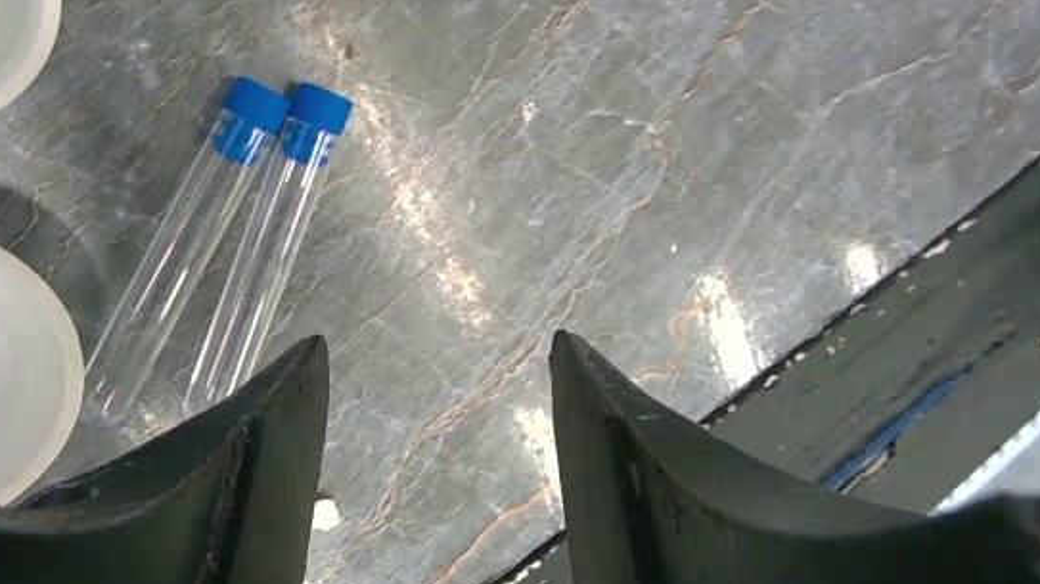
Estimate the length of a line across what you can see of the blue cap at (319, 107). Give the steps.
Real size ≈ 1.2 cm
Opposite edges: (294, 97), (347, 119)
Apparent size = √((347 - 294)² + (119 - 97)²) = 57 px
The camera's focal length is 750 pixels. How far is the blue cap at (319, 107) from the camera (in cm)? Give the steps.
Depth = focal length × real size / apparent size = 750 × 1.2 / 57 = 15.8 cm
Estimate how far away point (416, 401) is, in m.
0.206
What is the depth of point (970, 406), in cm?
30.6
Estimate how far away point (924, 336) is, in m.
0.286
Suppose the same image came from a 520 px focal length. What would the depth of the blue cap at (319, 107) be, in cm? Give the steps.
Depth = focal length × real size / apparent size = 520 × 1.2 / 57 = 10.9 cm
